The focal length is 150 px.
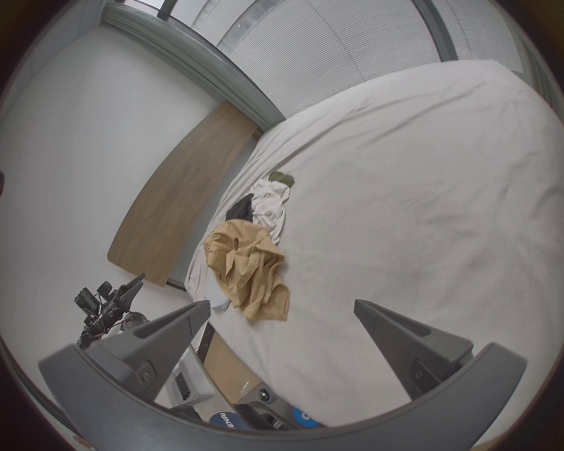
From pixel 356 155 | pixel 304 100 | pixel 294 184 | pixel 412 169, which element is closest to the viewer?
pixel 412 169

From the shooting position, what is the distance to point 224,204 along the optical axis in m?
0.930

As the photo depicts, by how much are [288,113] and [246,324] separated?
150.8 cm

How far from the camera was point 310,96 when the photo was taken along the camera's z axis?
0.967m

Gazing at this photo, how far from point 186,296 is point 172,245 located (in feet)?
1.272

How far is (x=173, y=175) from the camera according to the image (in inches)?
32.37

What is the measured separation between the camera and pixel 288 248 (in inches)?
16.22

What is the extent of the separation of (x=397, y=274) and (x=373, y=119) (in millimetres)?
529

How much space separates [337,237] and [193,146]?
3.642 ft

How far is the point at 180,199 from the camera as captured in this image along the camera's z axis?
849 millimetres

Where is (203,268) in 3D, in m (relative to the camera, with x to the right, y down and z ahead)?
(-0.401, 0.219, 0.715)

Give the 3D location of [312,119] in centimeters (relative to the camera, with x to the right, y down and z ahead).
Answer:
(18.2, -62.4, 76.9)

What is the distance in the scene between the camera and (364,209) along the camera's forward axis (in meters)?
0.312

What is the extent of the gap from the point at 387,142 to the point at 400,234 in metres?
0.286

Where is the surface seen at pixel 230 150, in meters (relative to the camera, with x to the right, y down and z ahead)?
(-0.404, -0.595, 1.091)

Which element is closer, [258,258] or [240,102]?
[258,258]

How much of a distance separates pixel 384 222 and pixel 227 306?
0.500m

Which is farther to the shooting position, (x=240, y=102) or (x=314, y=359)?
(x=240, y=102)

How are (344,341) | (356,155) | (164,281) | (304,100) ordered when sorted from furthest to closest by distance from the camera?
(304,100)
(164,281)
(356,155)
(344,341)

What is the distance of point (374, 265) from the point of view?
0.798 ft

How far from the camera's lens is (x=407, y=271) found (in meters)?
0.199

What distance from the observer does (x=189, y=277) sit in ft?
2.578

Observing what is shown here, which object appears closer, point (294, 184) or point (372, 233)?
point (372, 233)
